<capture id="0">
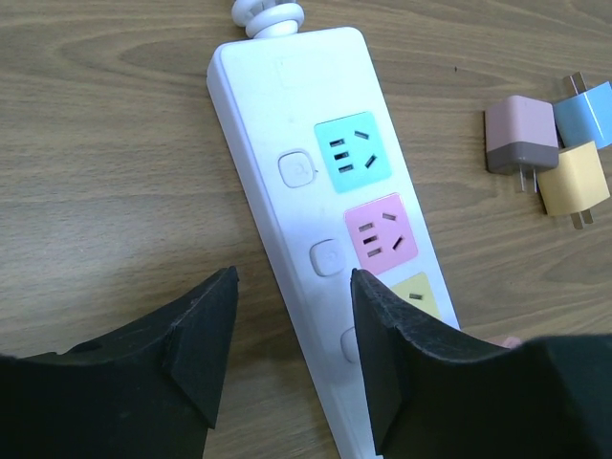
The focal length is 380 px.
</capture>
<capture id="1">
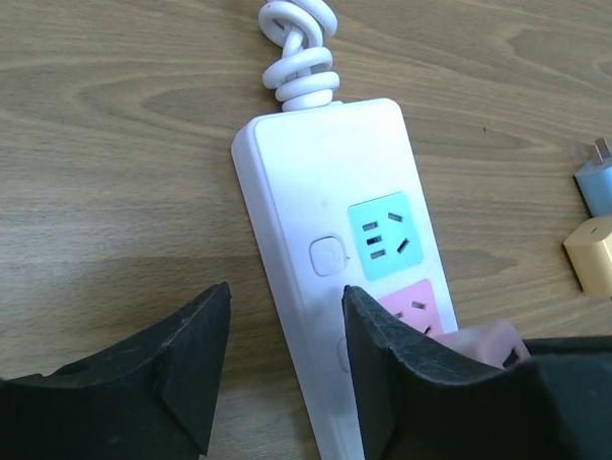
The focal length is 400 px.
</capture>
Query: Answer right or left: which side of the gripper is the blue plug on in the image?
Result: right
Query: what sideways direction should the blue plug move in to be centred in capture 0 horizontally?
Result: left
